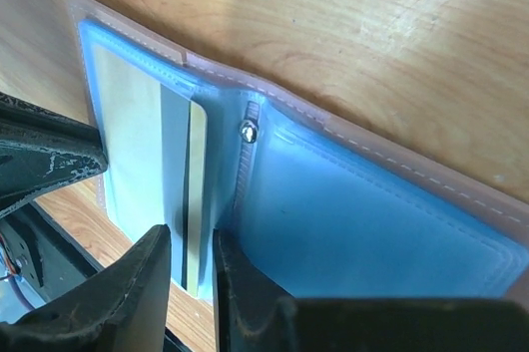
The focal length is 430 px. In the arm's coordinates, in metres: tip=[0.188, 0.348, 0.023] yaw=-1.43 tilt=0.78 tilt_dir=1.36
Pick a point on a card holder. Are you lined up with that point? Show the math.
Card holder: pixel (356, 220)
Spot straight below the gripper: (191, 234)
Gap right in the picture ≈ 0.053 m
Gap up in the picture ≈ 0.035 m
Picture right, in the arm's axes = (cos(yaw), sin(yaw)) = (cos(-1.43), sin(-1.43)) = (0.140, -0.990)
Picture up, in the arm's axes = (-sin(yaw), cos(yaw)) = (0.990, 0.140)
Move = gap right · picture right + gap up · picture up = 0.053 · (0.140, -0.990) + 0.035 · (0.990, 0.140) = (0.042, -0.048) m
Goal = tip + move = (0.188, 0.348) + (0.042, -0.048) = (0.230, 0.300) m
Length of the move = √(0.042² + (-0.048)²) = 0.064 m
Lined up (within 0.02 m)? 0.064 ≥ 0.02, so no
